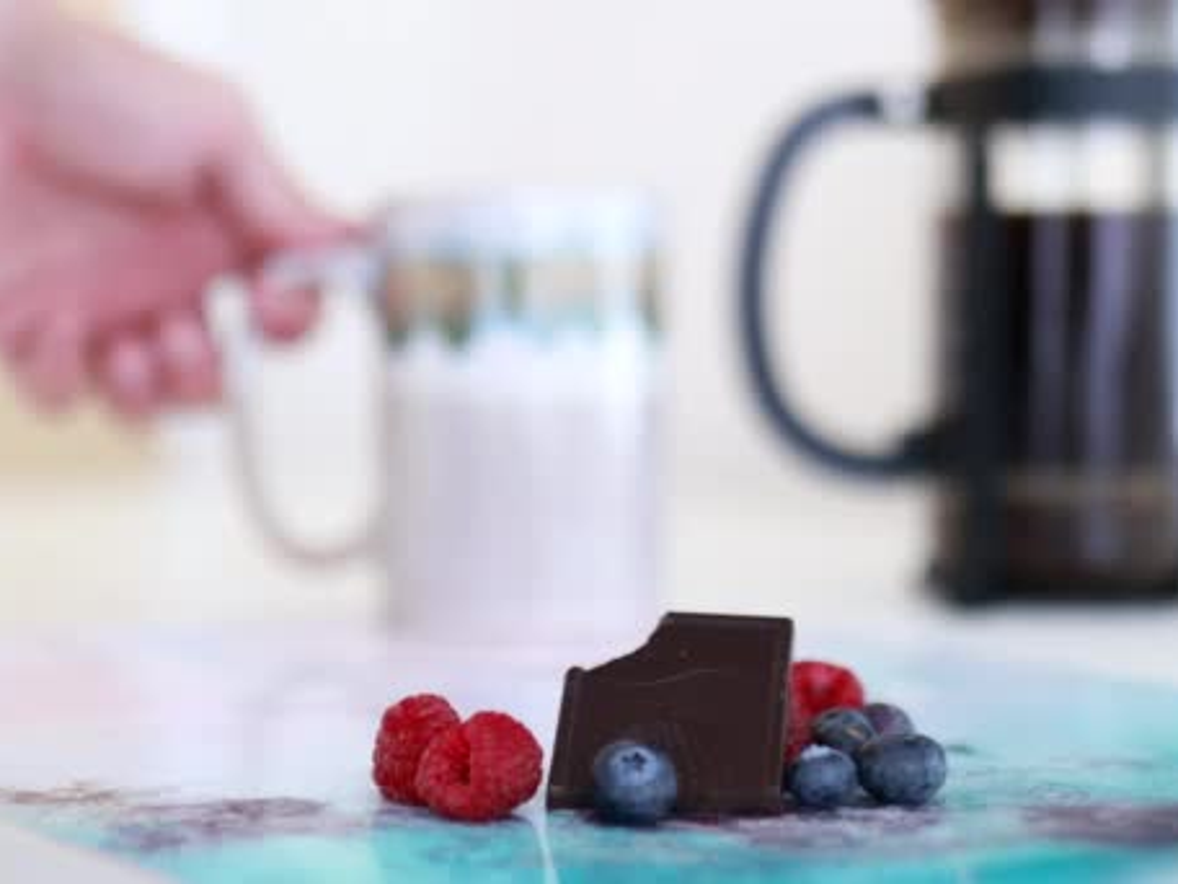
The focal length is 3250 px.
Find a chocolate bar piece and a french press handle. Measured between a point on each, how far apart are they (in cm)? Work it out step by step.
Chocolate bar piece: at (685, 712), depth ≈ 60.1 cm
French press handle: at (755, 288), depth ≈ 92.8 cm
Offset in the image plane ≈ 9.5 cm
Depth offset = 92.8 - 60.1 = 32.7 cm
Distance = √(offset in the image plane² + depth offset²) = √(9.5² + 32.7²) = 34.1 cm
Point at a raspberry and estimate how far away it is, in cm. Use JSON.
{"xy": [481, 768], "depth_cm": 58.3}
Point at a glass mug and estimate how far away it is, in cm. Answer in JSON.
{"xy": [499, 414], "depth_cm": 83.8}
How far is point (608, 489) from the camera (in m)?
0.846
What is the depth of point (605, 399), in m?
0.845
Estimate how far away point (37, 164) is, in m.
0.989
